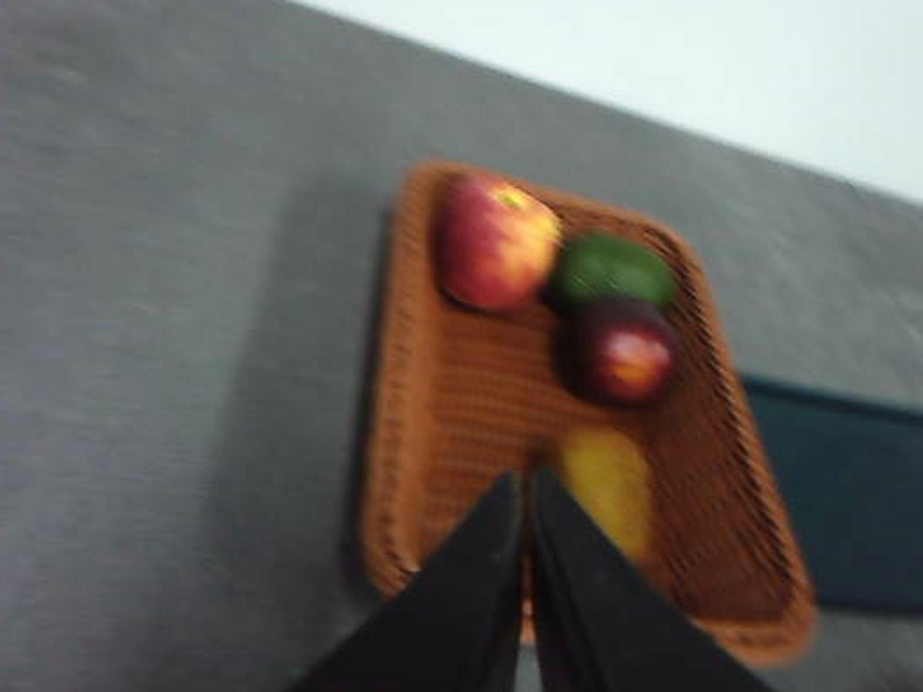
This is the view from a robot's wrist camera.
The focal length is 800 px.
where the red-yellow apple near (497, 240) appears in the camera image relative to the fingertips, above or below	above
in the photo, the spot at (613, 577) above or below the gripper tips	below
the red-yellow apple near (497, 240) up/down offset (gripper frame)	0.05m down
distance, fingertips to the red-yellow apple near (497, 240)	0.32m
